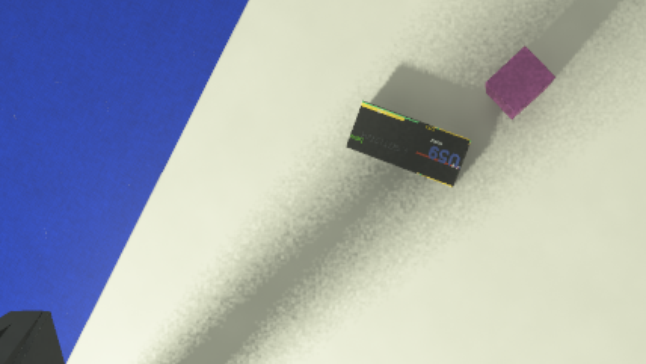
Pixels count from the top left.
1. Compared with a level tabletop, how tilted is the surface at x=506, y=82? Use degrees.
0
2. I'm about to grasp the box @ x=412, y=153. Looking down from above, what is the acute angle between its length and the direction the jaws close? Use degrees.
21
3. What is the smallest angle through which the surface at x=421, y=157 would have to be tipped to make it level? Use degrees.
0
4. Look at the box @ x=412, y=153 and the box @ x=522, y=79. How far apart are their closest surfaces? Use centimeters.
2.9
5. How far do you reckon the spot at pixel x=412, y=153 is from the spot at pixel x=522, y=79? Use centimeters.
9.3
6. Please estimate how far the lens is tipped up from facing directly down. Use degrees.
14
